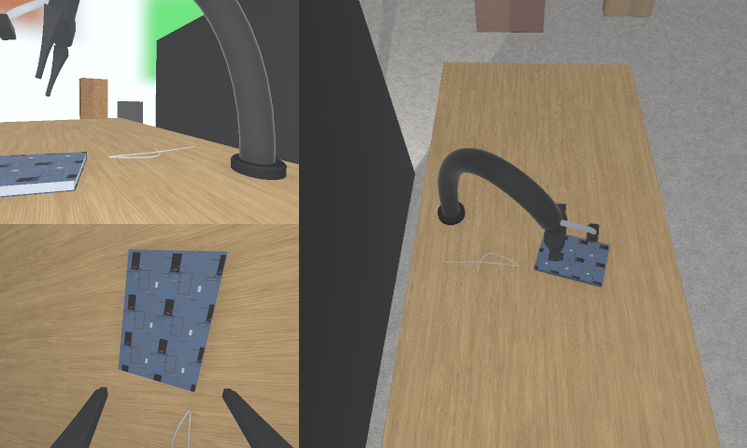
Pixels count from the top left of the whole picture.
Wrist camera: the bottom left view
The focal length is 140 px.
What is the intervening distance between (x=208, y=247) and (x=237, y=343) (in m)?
0.15

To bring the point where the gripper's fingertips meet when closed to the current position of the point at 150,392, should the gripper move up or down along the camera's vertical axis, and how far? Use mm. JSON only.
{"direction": "down", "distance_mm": 71}

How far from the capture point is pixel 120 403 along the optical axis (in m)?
0.31

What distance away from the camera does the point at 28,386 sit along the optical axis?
1.348 ft

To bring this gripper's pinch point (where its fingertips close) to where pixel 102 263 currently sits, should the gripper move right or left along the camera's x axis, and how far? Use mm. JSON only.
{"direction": "left", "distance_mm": 99}

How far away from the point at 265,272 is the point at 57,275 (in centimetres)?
37.1

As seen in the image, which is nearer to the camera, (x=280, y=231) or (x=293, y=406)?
(x=280, y=231)

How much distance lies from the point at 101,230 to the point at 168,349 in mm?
242

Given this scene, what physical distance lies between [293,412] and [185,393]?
154mm

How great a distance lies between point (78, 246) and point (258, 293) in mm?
319

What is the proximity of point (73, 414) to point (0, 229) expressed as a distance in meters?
0.48

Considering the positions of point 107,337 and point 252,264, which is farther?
point 107,337

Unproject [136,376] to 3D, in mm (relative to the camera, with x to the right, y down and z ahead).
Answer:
(-27, 82, 287)

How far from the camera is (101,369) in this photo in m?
0.31

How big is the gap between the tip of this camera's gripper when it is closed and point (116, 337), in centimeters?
19.8

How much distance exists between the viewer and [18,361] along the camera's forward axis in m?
0.40

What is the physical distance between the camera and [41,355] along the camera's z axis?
0.37 metres

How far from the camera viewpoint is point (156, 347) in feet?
0.80

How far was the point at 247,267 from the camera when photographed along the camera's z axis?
0.20 meters

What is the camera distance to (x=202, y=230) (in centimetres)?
20.6

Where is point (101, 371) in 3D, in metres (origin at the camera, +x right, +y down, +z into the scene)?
(-0.105, 0.078, 0.314)

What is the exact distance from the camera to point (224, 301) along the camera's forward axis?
0.699ft

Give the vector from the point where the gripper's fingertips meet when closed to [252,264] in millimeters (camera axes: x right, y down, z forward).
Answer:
(129, -140, 87)

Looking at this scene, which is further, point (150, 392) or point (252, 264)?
point (150, 392)

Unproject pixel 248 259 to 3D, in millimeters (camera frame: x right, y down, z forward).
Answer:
(135, -105, 195)
